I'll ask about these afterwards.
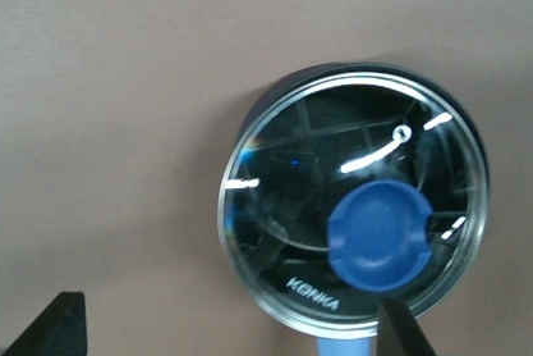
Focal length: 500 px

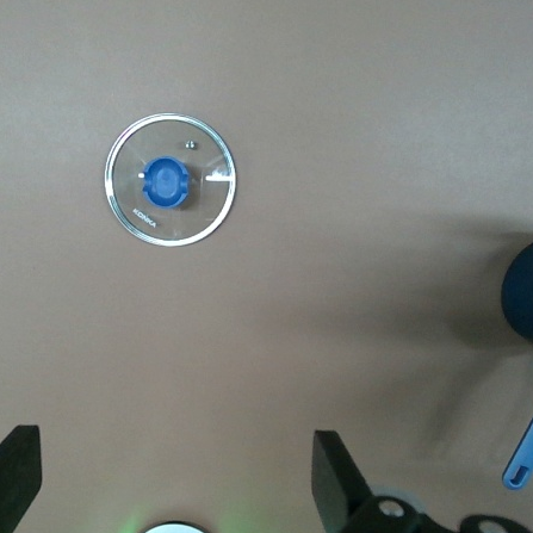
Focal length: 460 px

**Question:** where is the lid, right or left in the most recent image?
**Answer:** Left.

